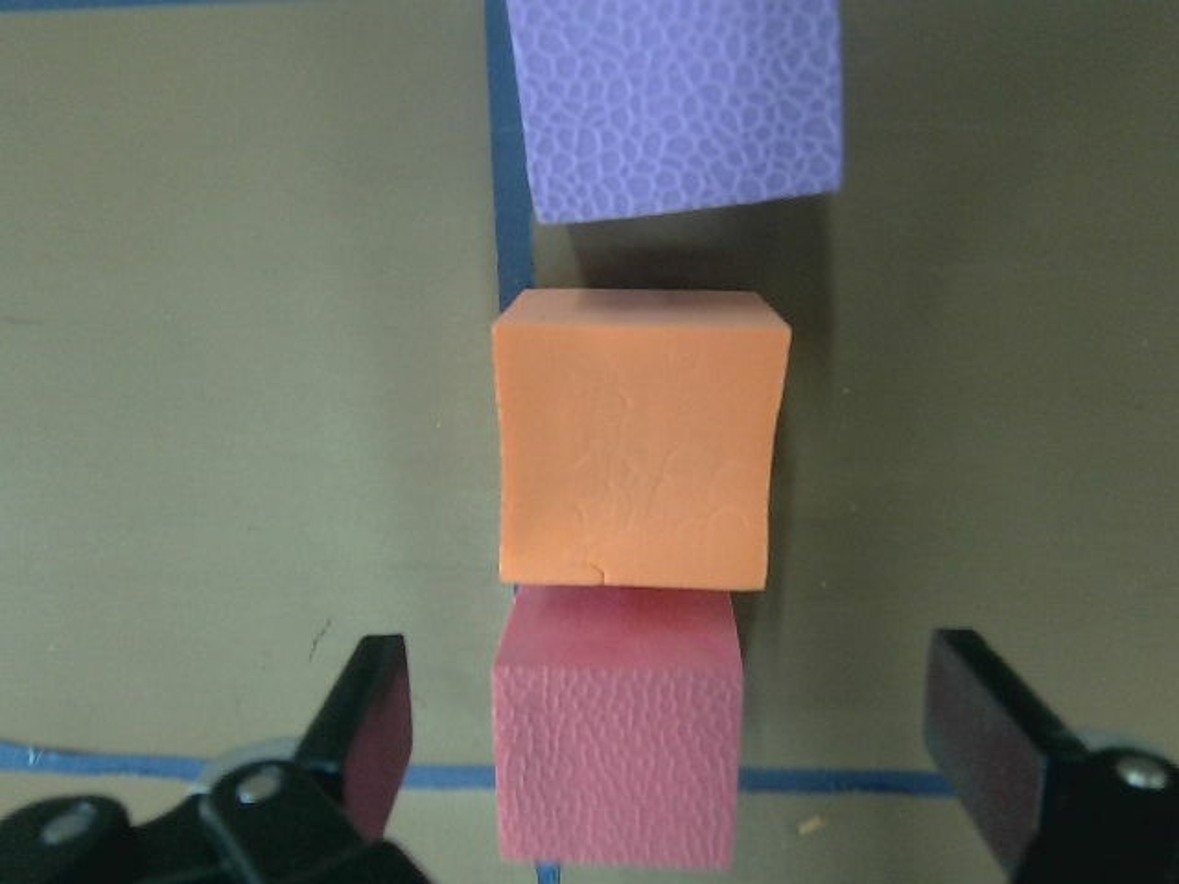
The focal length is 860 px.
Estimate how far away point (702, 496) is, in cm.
18.6
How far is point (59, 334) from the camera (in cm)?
24.5
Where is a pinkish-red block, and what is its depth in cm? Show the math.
Position in the image: (616, 682)
Edge pixels: (494, 723), (739, 731)
Apparent size = sqrt((739 - 494)^2 + (731 - 723)^2) = 245 px
Real size: about 5.9 cm
Distance from the camera = focal length * real size / apparent size = 860 * 5.9 / 245 = 20.7 cm
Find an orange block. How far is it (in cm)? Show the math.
Position in the image: (640, 396)
Edge pixels: (502, 437), (773, 441)
Apparent size = sqrt((773 - 502)^2 + (441 - 437)^2) = 271 px
Real size: about 5.7 cm
Distance from the camera = focal length * real size / apparent size = 860 * 5.7 / 271 = 18.1 cm
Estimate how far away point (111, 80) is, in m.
0.223
